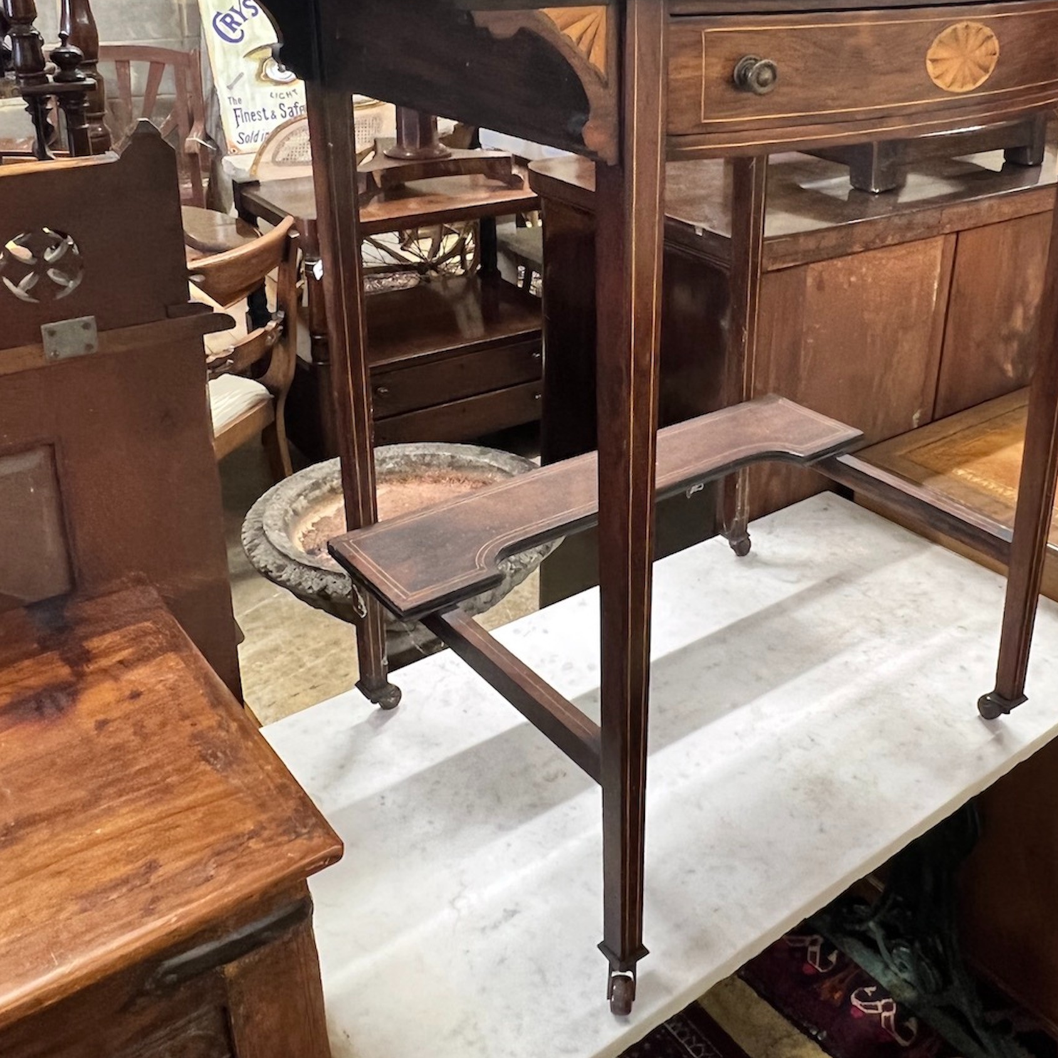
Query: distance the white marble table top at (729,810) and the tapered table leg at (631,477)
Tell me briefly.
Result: Roughly 45 centimeters.
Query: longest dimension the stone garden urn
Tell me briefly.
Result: About 38 centimeters, I think.
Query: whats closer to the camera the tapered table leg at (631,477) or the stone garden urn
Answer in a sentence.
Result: The closer one is the tapered table leg.
